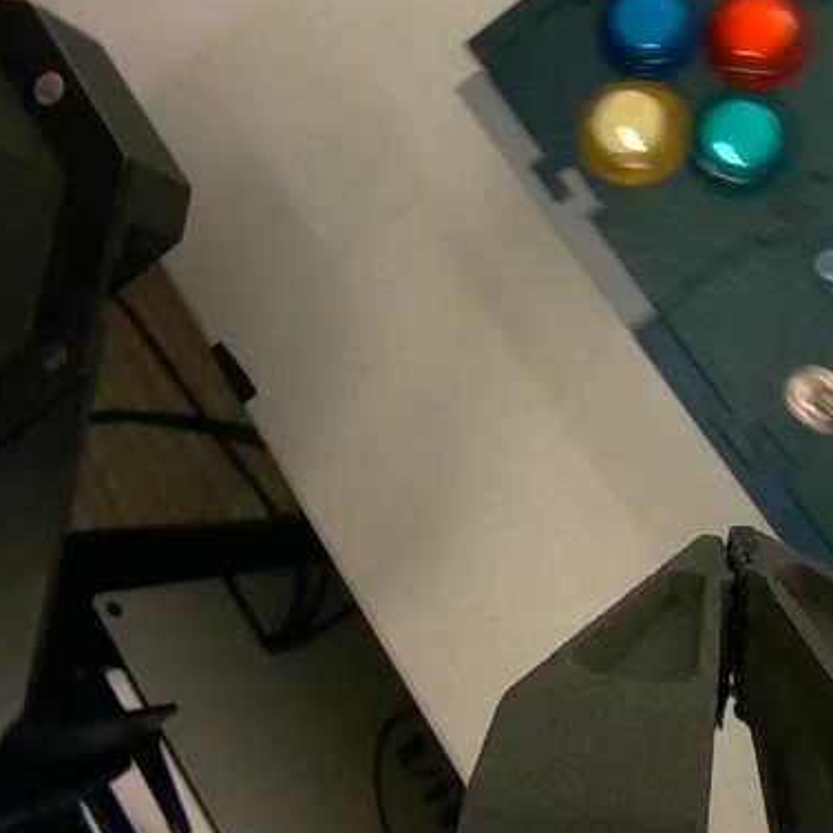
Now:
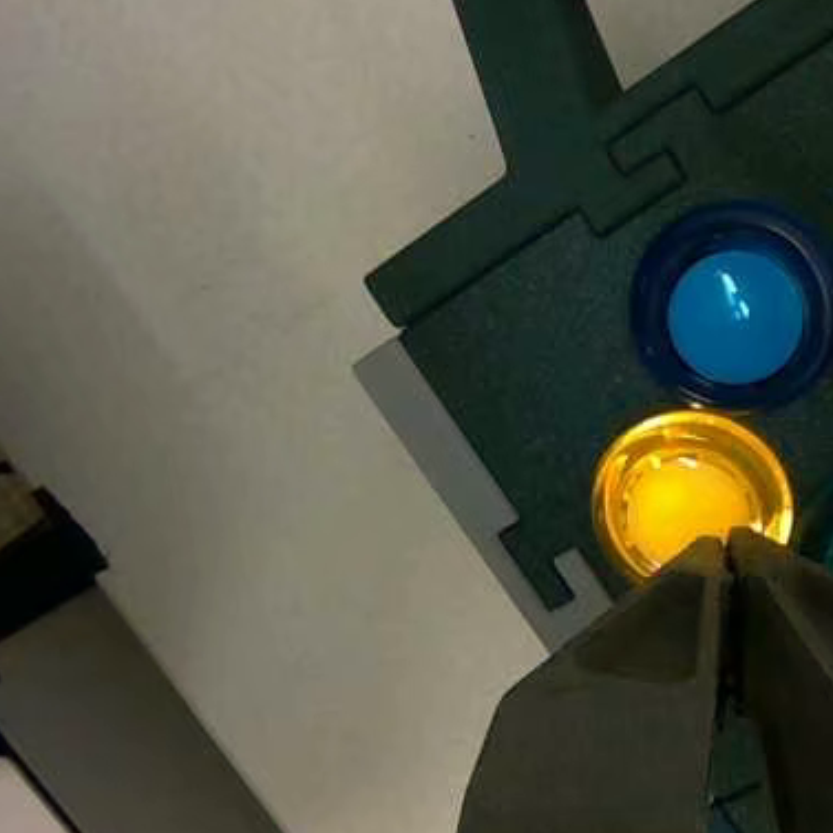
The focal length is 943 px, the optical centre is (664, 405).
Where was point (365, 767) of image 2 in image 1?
[431, 524]
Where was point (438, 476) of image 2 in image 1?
[501, 134]
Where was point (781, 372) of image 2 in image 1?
[675, 50]
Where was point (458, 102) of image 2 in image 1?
hidden
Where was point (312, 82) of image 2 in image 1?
[428, 64]
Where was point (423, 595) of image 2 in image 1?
[479, 379]
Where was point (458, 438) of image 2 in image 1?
[513, 113]
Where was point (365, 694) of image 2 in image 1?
[435, 463]
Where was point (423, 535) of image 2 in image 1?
[481, 336]
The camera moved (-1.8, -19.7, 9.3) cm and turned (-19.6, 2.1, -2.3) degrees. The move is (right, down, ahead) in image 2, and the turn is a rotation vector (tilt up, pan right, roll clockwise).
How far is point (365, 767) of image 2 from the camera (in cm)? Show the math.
In image 1: (431, 524)
Lens distortion: small
Without the rotation = (431, 524) rotated by (19.6, -2.1, 2.3) degrees = (391, 187)
Shift in y = 187 − 767 = -580 px
Pixels from centre = 187 − 405 = -218 px
Depth = (focal length × move down − pixels from centre × move ahead) ÷ shift = (943 × (-19.7) − (-218) × 9.3) ÷ (-580) = (-18577.1 − (-2027.4)) ÷ (-580) = -16549.7 ÷ (-580) = 28.5 cm
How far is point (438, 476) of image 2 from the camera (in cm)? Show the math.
In image 1: (501, 134)
Lens distortion: small
Without the rotation = (501, 134) rotated by (19.6, -2.1, 2.3) degrees = (452, -284)
Shift in y = -284 − 476 = -760 px
Pixels from centre = -284 − 405 = -689 px
Depth = (focal length × move down − pixels from centre × move ahead) ÷ shift = (943 × (-19.7) − (-689) × 9.3) ÷ (-760) = (-18577.1 − (-6407.7)) ÷ (-760) = -12169.4 ÷ (-760) = 16.0 cm
